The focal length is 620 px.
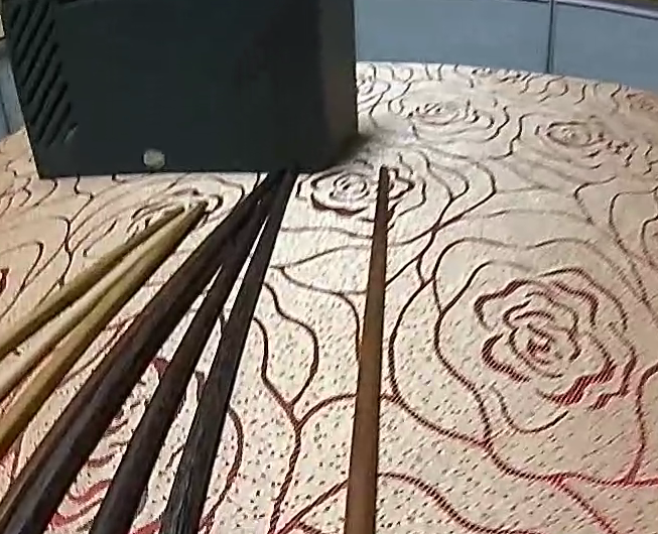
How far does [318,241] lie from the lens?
267 mm

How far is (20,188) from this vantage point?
1.279ft

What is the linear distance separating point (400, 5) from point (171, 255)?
0.97 metres

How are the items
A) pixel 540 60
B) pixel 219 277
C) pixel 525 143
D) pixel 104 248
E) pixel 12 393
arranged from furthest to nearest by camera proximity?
pixel 540 60 > pixel 525 143 > pixel 104 248 > pixel 219 277 > pixel 12 393

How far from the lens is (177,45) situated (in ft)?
1.04

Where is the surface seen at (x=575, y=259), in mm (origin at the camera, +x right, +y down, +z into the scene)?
(101, -6, 243)

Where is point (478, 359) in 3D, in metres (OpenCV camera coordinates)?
(0.047, 0.028, 0.190)

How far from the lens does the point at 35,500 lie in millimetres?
145

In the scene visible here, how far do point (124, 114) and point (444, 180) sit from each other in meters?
0.19

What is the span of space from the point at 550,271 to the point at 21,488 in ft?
0.66

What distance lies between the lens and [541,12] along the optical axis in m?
1.00

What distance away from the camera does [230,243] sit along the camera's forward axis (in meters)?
0.27

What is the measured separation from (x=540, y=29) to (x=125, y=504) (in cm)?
109.1

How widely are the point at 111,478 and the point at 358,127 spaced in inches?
11.88

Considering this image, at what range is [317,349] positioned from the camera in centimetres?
20.1

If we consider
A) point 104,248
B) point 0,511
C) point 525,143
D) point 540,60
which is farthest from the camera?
point 540,60

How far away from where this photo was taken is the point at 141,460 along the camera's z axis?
6.26 inches

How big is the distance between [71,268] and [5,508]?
0.475ft

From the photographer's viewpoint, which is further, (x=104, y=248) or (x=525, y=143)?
(x=525, y=143)

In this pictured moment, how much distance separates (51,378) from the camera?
197 millimetres

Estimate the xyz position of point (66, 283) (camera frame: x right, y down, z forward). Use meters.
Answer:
(-0.115, 0.002, 0.257)

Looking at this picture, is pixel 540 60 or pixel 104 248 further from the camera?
pixel 540 60

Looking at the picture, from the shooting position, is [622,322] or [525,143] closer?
[622,322]
